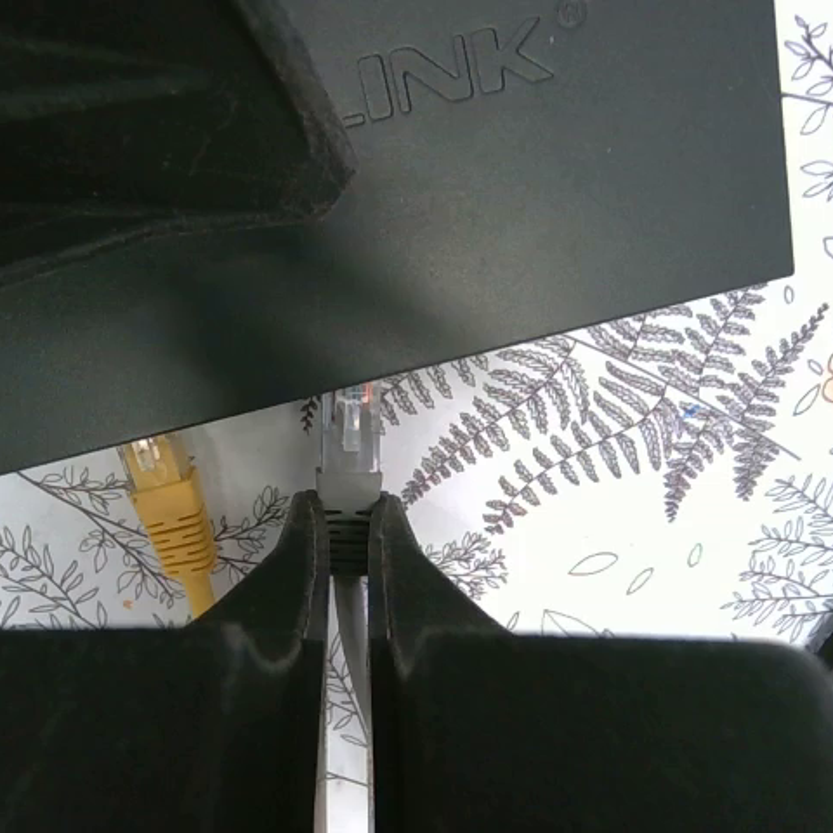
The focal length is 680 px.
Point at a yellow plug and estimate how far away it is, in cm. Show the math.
Location: (160, 472)
Endpoints: (148, 534), (206, 518)
Span in pixels = sqrt((206 - 148)^2 + (534 - 518)^2) = 60 px
Actual span ≈ 1.3 cm
Distance from the camera = focal length * actual span / span in pixels = 680 * 1.3 / 60 = 14.7 cm
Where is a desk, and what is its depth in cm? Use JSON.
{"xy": [637, 521], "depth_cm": 16.6}
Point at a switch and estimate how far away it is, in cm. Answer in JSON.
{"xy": [550, 191], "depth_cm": 12.1}
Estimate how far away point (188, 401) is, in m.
0.125
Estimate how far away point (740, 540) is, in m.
0.170
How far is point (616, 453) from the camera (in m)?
0.162
